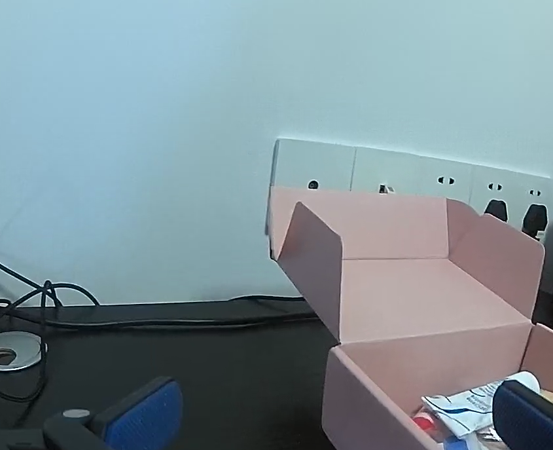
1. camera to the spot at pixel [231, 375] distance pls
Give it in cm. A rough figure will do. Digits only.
34
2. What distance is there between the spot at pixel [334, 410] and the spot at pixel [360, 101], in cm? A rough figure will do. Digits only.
34
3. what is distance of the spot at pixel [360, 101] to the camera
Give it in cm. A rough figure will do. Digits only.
50
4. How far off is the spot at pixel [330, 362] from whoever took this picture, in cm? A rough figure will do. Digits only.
26
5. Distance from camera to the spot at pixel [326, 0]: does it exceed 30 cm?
yes
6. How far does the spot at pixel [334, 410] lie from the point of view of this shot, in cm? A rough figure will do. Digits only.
26
